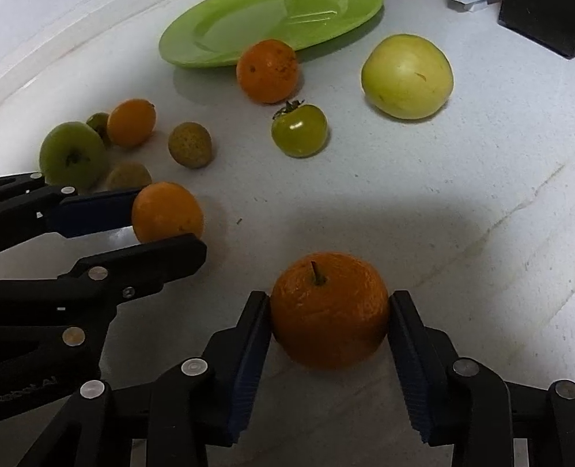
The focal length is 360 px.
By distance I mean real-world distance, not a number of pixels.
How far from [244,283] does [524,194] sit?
0.467 ft

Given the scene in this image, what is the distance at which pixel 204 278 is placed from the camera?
0.165m

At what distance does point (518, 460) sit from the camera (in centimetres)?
8.8

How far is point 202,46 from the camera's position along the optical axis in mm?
293

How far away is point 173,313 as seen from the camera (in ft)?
0.518

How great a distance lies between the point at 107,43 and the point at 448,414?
54.8cm

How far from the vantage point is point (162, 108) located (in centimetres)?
25.8

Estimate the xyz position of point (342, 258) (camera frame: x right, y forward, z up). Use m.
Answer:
(0.018, 0.114, -0.008)

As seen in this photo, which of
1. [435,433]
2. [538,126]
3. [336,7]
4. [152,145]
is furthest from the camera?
[336,7]

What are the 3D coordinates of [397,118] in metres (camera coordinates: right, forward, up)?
(0.064, 0.194, 0.067)

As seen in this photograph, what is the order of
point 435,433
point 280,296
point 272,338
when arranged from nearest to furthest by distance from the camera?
point 435,433
point 280,296
point 272,338

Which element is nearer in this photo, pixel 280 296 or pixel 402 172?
pixel 280 296

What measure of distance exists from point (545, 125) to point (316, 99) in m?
0.150

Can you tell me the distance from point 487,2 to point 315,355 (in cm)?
37.1

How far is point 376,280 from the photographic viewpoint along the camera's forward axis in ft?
0.358

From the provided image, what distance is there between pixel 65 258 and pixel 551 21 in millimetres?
399

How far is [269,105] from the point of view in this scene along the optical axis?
22.7 centimetres

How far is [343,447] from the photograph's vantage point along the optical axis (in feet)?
0.367

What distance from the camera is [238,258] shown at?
166 millimetres

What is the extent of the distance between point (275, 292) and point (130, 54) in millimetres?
376

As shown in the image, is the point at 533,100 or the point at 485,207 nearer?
the point at 485,207

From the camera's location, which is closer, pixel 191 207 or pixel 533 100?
pixel 191 207

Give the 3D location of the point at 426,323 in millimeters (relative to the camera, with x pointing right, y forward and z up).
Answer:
(54, 130, -37)
